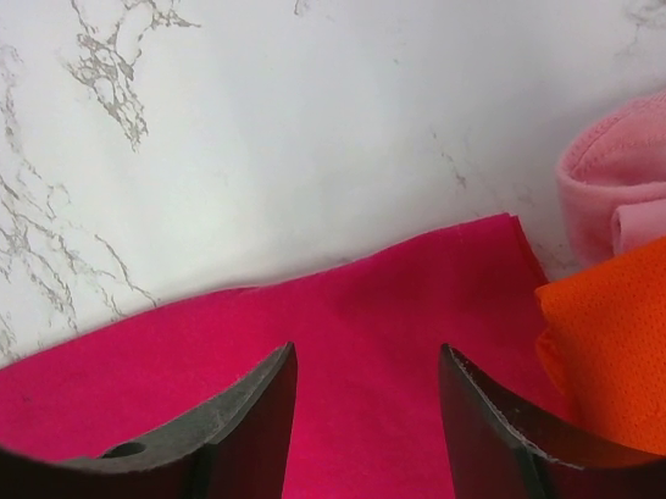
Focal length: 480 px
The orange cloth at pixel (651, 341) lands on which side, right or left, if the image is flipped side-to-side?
left
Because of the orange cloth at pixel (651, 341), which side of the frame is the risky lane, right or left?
right
